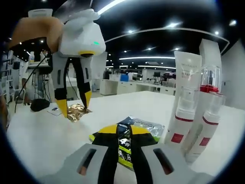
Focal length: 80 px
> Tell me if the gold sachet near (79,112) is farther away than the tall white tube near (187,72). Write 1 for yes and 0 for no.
1
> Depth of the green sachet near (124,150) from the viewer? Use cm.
11.4 cm
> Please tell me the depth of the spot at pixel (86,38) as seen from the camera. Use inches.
3.2 in
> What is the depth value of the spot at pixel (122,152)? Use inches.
4.4 in
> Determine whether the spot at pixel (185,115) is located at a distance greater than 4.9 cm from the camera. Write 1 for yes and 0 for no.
1
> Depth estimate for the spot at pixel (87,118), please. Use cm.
23.7 cm
